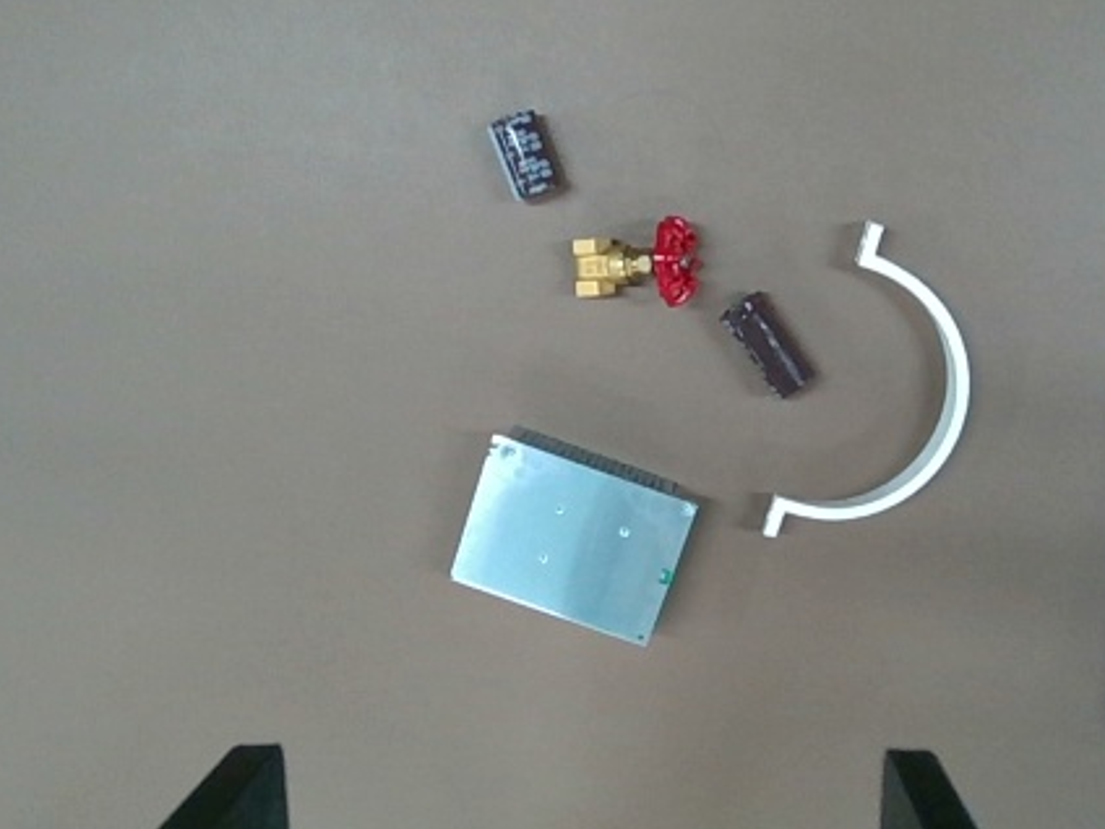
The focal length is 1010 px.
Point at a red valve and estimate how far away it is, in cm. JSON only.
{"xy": [676, 261], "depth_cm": 57.6}
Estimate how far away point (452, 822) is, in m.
0.71
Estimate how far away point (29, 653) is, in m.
0.70
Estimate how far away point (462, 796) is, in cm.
70.1
